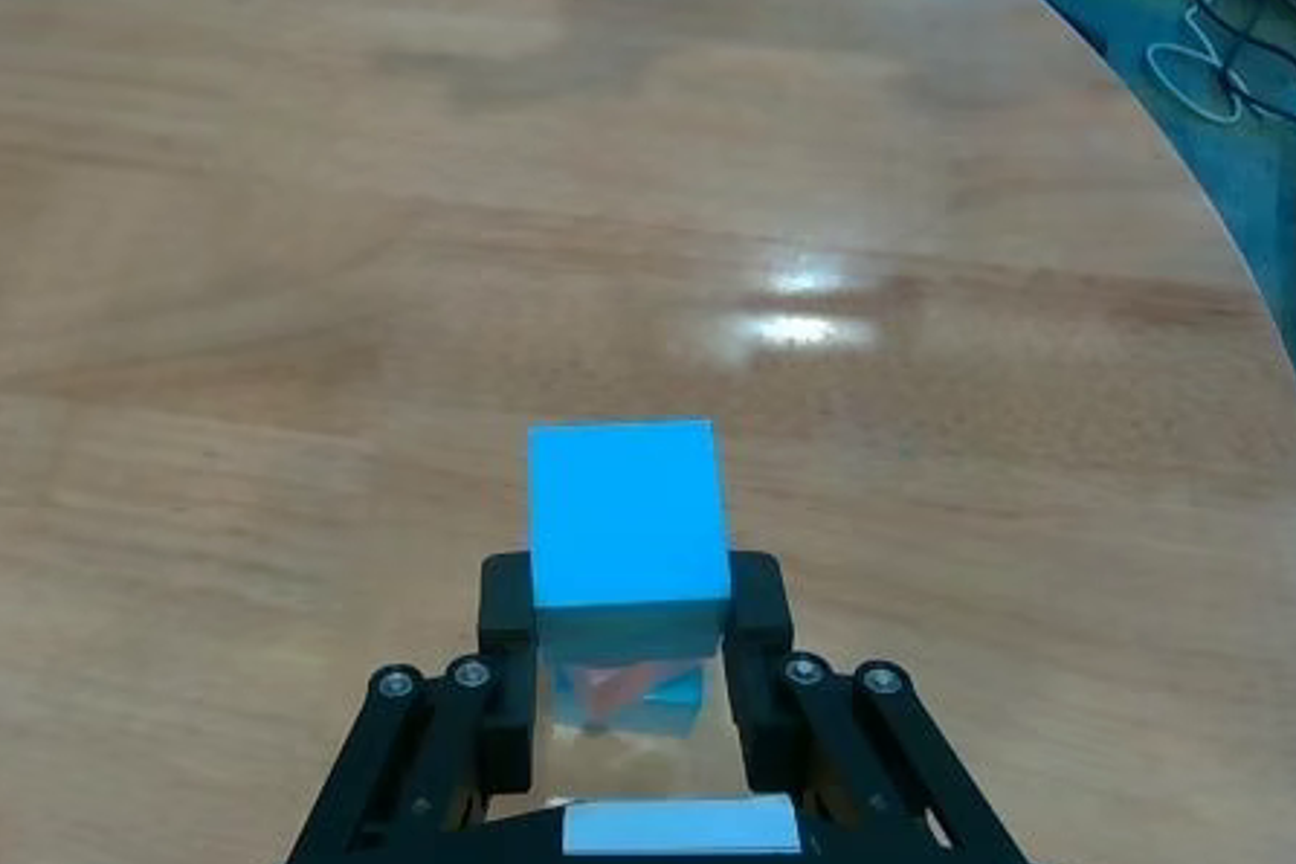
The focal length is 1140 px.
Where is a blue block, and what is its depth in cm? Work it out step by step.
Location: (627, 537)
Endpoints: (624, 423), (633, 658)
Apparent size = sqrt((633 - 624)**2 + (658 - 423)**2) = 235 px
Actual size ~ 3.6 cm
Distance from the camera = focal length * actual size / apparent size = 1140 * 3.6 / 235 = 17.5 cm
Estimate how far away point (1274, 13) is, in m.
1.445
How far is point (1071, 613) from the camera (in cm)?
26.4
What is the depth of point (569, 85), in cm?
35.1
